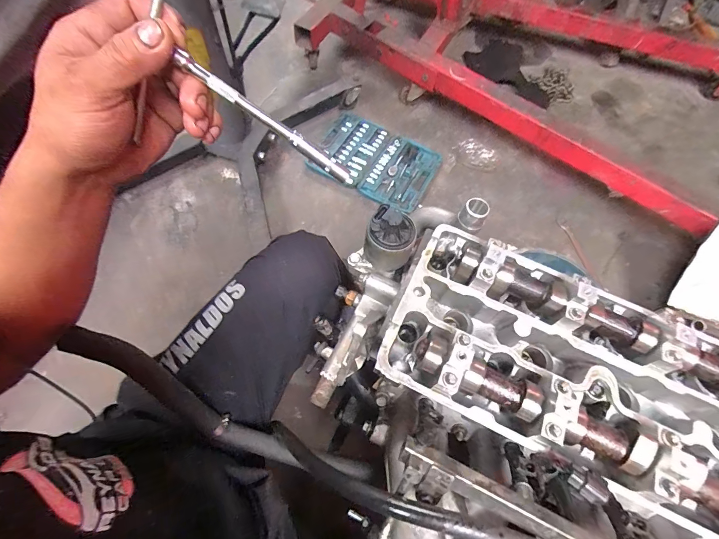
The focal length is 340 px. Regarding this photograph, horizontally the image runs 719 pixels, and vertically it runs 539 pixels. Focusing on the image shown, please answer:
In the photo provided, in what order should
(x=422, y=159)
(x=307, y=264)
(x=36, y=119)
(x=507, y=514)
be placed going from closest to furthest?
(x=36, y=119) → (x=507, y=514) → (x=307, y=264) → (x=422, y=159)

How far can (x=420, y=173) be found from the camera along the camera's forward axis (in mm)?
1111

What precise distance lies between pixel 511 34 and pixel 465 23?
0.21 m

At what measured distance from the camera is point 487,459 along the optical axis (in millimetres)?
349

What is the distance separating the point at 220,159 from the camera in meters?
1.03

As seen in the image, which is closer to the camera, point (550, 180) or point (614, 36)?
point (550, 180)

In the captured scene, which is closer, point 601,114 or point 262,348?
point 262,348

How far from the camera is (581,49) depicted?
4.939 feet

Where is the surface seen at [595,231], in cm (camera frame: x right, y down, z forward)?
(77.7, -12.5, 111.4)

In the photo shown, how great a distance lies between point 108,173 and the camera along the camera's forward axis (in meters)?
0.24

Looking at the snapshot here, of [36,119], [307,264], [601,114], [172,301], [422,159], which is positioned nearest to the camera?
[36,119]

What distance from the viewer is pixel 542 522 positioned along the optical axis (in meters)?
0.26

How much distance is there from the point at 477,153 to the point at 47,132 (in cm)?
120.0

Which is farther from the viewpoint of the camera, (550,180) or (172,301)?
(550,180)

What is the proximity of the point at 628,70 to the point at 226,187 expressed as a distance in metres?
1.76

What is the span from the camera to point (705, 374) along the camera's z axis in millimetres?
336

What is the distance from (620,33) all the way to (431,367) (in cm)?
184.5

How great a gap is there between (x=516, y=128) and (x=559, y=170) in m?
0.27

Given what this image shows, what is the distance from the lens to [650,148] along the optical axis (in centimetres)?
131.8

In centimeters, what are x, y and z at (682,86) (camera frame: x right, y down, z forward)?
(140.5, -79.6, 147.2)

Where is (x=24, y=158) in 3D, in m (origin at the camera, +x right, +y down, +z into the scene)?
(-0.215, -0.071, 0.218)

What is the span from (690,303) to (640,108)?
3.193 feet

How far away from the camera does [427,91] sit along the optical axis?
1199 millimetres
